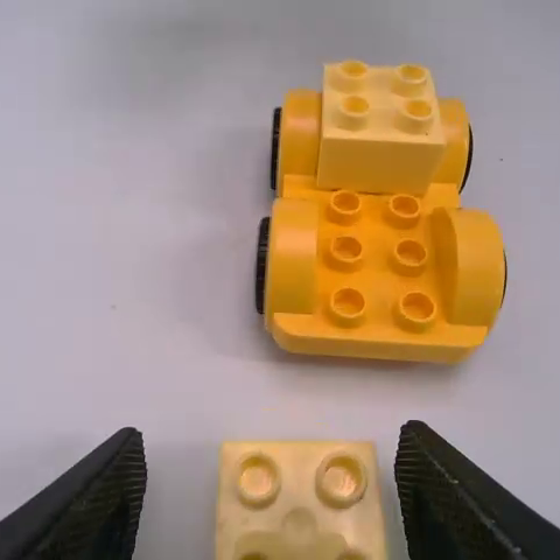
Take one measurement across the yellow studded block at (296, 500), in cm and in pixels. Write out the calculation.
Actual span ≈ 3.1 cm
Edge pixels: (218, 500), (379, 500)
Span in pixels = 379 - 218 = 161 px
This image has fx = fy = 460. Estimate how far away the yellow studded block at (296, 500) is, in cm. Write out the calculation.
Depth = focal length * actual span / span in pixels = 460 * 3.1 / 161 = 8.9 cm
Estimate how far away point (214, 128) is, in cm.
17.9
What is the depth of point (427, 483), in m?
0.077
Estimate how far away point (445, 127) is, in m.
0.129
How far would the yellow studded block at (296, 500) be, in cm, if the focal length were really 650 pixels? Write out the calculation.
Depth = focal length * actual span / span in pixels = 650 * 3.1 / 161 = 12.5 cm
